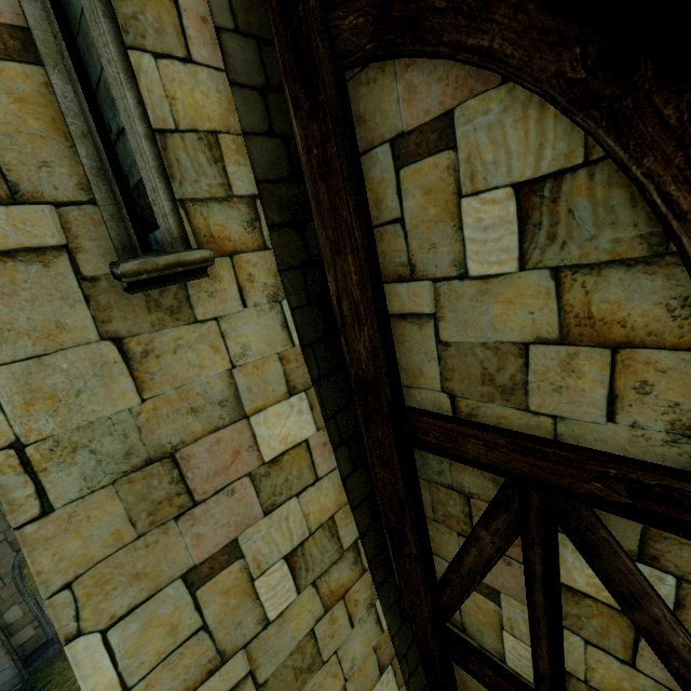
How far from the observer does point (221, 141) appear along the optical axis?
86.6 inches

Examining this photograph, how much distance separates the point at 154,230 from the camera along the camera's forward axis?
207 cm

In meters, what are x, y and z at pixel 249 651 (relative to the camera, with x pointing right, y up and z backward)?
(-0.66, -2.11, -2.38)

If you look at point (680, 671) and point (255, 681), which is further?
point (255, 681)

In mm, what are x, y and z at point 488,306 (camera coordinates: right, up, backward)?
(813, 224, -1964)

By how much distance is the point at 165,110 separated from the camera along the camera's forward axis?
197 cm

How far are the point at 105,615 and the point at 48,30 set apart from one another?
290 centimetres

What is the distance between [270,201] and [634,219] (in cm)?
205

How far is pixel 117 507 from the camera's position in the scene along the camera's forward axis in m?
1.88

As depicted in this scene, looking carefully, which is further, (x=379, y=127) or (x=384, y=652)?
(x=384, y=652)

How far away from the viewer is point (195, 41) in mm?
2059

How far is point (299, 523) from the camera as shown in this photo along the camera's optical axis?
2654 millimetres

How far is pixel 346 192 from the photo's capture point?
217 cm

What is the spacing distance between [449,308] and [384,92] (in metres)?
1.29

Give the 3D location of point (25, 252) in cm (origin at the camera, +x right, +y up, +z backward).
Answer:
(-149, 44, -161)

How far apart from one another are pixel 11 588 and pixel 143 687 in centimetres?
1604

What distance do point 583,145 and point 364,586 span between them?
3.53 m

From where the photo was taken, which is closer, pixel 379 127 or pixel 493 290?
pixel 493 290

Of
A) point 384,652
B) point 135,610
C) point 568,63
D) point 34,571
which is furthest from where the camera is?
point 384,652

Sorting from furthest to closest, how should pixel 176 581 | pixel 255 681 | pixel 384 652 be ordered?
pixel 384 652 > pixel 255 681 > pixel 176 581

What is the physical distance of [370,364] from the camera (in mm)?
2553

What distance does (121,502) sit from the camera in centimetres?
189

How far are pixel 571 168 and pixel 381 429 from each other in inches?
79.0
